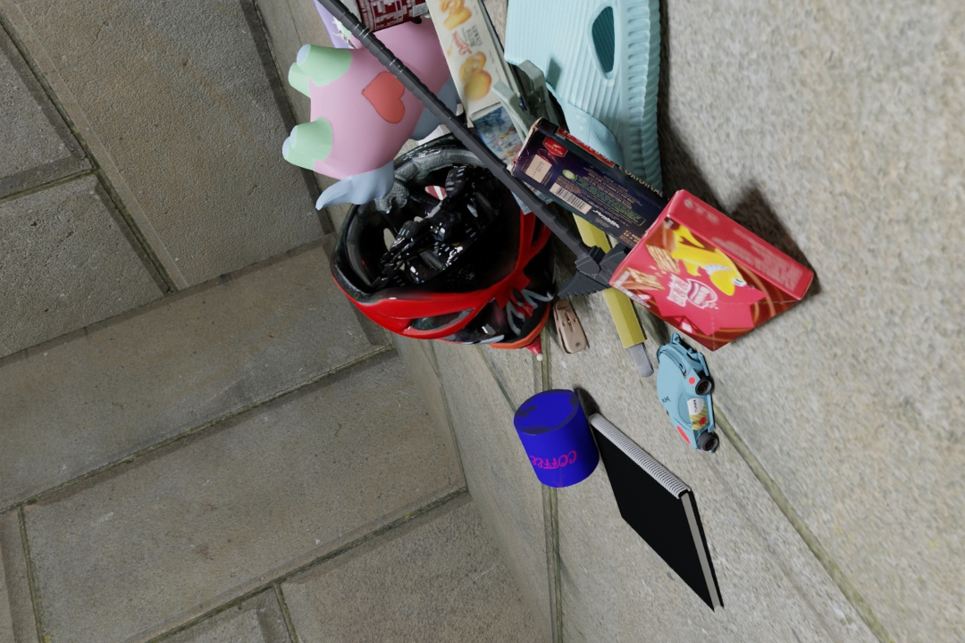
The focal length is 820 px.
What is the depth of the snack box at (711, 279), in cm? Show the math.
Edge pixels: (662, 211), (801, 299)
Actual span ≈ 10.2 cm
Span in the image = √((801 − 662)² + (299 − 211)²) = 165 px
Distance from the camera = focal length × actual span ÷ span in the image = 820 × 10.2 ÷ 165 = 50.7 cm
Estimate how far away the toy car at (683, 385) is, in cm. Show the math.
Edge pixels: (679, 335), (690, 445)
Actual span ≈ 9.0 cm
Span in the image = √((690 − 679)² + (445 − 335)²) = 111 px
Distance from the camera = focal length × actual span ÷ span in the image = 820 × 9.0 ÷ 111 = 66.5 cm
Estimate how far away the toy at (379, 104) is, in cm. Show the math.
Edge pixels: (378, 31), (377, 199)
Actual span ≈ 16.1 cm
Span in the image = √((378 − 377)² + (199 − 31)²) = 168 px
Distance from the camera = focal length × actual span ÷ span in the image = 820 × 16.1 ÷ 168 = 78.6 cm
